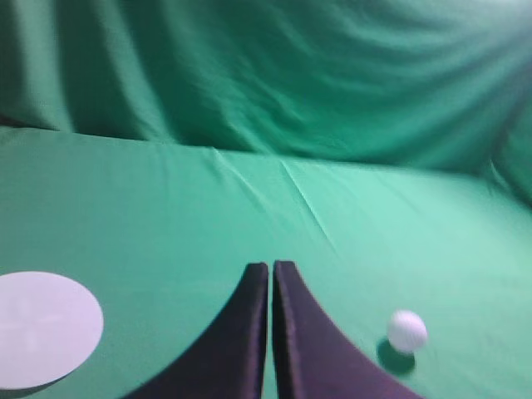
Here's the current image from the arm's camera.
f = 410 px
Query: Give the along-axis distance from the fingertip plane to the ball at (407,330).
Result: 22.9 centimeters
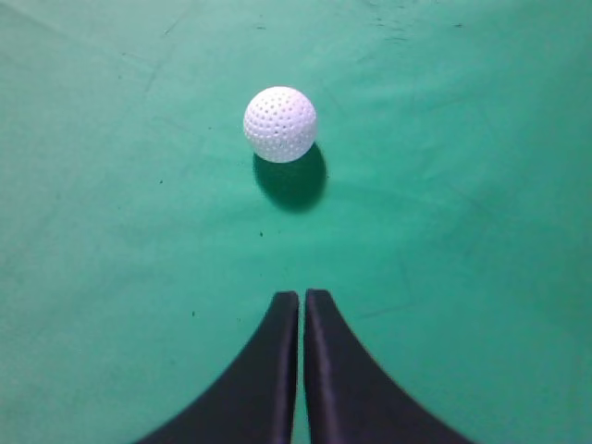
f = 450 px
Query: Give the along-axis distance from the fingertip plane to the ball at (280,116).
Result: 13.1 centimeters
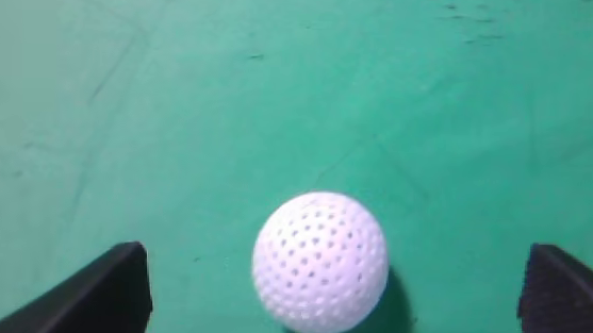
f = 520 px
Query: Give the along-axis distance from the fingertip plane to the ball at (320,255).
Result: 1.8 centimeters
